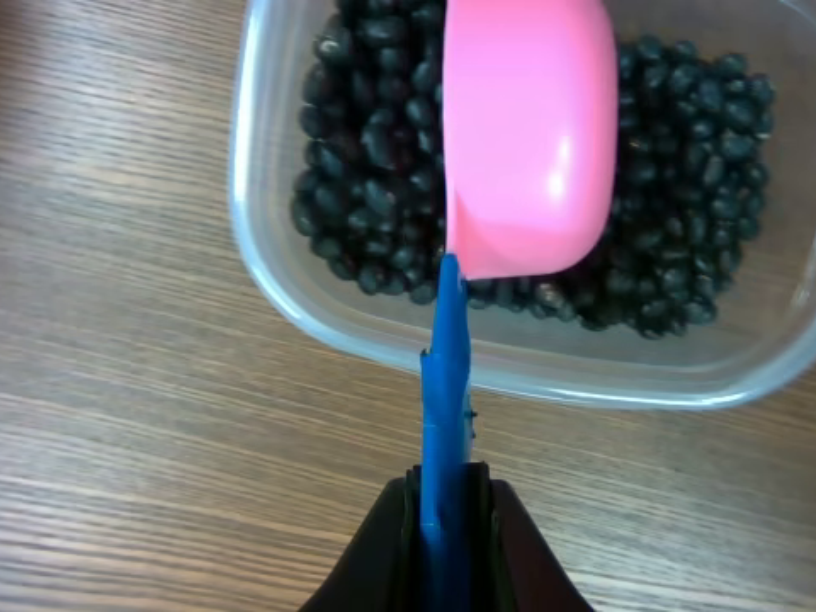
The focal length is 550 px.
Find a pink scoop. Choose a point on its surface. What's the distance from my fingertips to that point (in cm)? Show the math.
Where the fingertips would meet: pixel (450, 507), depth ~ 9.5 cm
Pink scoop: pixel (531, 48), depth ~ 10.7 cm
Forward = object depth - fingertip depth = 10.7 - 9.5 = 1.2 cm
Right of the fingertips ~ 1.6 cm
Down from the fingertips ~ -8.5 cm
Distance = sqrt(forward**2 + right**2 + down**2) = sqrt(1.2**2 + 1.6**2 + (-8.5)**2) = 8.7 cm
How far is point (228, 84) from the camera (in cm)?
19.5
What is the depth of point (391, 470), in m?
0.225
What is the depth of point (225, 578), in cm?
23.2
